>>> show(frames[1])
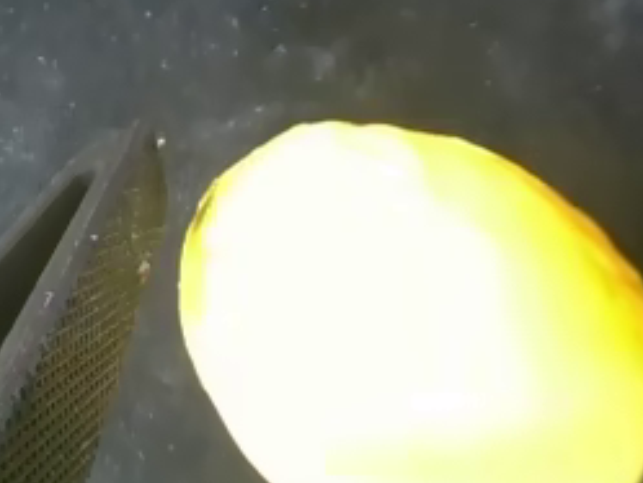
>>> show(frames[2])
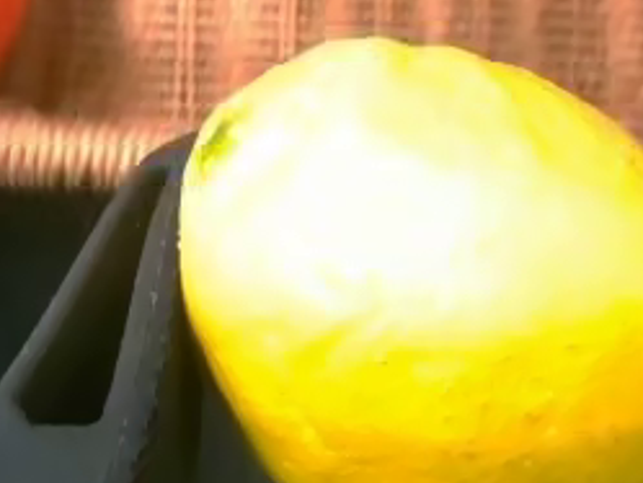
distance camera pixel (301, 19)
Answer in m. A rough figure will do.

0.25

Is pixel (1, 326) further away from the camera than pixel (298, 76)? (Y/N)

Y.

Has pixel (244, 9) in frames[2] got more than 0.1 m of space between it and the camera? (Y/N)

Y.

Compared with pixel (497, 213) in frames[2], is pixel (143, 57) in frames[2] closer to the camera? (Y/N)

N.

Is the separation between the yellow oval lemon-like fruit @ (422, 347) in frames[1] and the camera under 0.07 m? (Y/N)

N.

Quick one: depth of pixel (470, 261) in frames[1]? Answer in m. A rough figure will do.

0.11

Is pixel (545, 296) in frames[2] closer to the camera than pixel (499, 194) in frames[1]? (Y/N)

Y.

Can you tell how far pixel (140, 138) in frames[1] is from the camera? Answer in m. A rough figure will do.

0.12

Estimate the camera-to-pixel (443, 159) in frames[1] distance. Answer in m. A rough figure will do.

0.12

